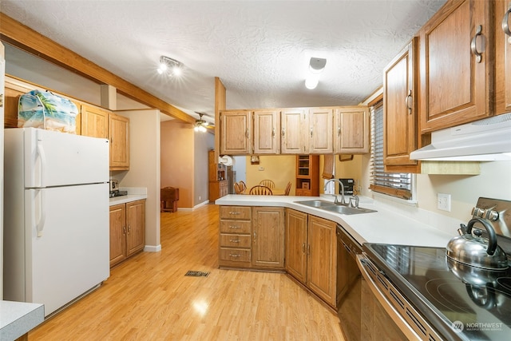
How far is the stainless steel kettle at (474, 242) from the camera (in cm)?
103.2
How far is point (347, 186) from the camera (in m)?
3.320
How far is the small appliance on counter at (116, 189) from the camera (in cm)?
354.9
